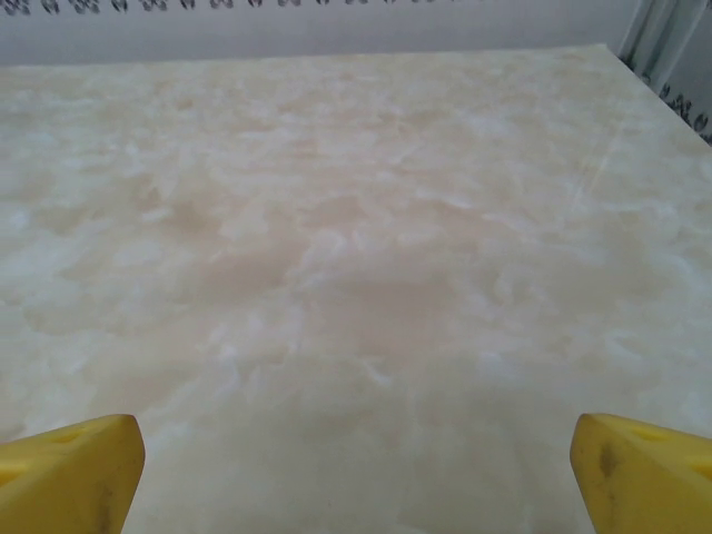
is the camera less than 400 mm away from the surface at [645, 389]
Yes

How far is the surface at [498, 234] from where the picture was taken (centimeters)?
Roughly 23.8 cm

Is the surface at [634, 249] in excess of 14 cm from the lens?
Yes

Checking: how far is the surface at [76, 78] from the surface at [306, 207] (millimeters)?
Roughly 277 mm

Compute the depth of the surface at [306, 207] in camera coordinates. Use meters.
Roughly 0.255 m

